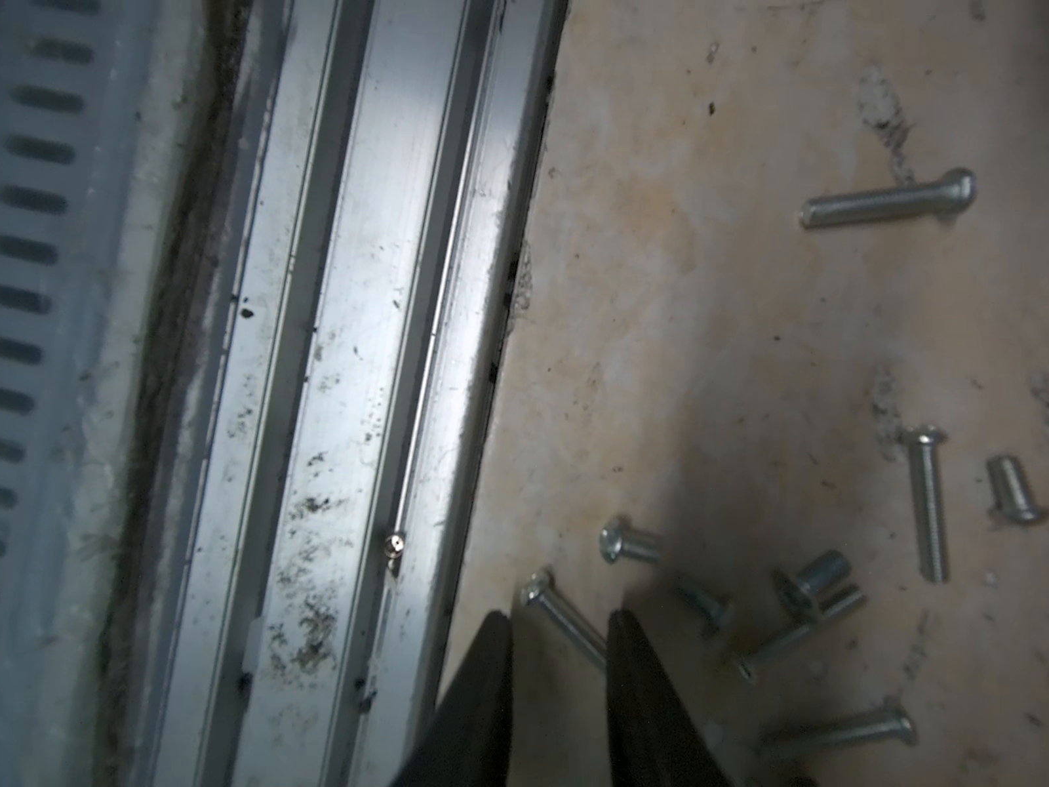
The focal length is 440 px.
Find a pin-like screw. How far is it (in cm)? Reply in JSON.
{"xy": [625, 542], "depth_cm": 10.1}
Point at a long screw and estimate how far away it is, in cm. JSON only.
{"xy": [922, 438], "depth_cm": 9.9}
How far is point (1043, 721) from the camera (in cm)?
10.0
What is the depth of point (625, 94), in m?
0.104
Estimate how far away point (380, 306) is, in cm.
10.6
